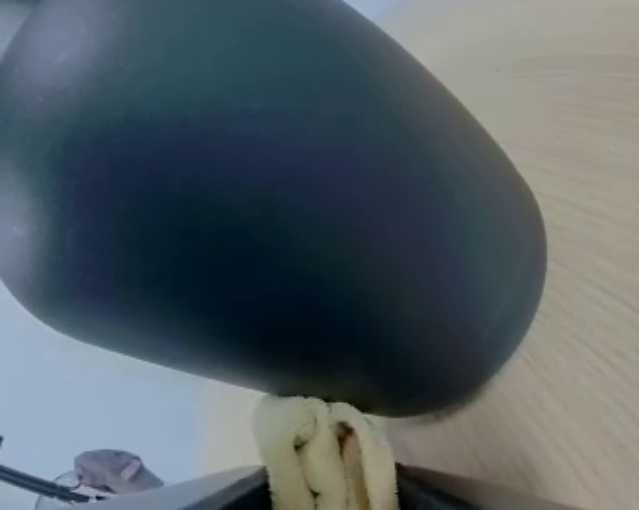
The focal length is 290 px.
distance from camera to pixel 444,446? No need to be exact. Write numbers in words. ten centimetres
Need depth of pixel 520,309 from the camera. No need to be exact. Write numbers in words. ten centimetres
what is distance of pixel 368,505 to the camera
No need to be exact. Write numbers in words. eight centimetres
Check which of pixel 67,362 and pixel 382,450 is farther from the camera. pixel 67,362
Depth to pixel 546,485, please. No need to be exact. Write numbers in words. six centimetres
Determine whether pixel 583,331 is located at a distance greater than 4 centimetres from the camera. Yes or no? yes
